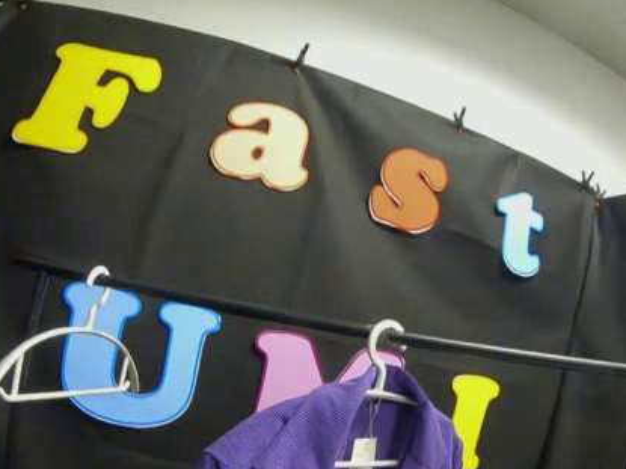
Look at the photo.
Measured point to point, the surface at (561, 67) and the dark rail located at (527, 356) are one hundred eighty-nine centimetres apart.
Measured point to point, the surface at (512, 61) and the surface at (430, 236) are one hundred fourteen centimetres apart.
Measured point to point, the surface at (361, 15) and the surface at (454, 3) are fifty-three centimetres apart.
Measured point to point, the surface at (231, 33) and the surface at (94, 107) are fifty-two centimetres apart.
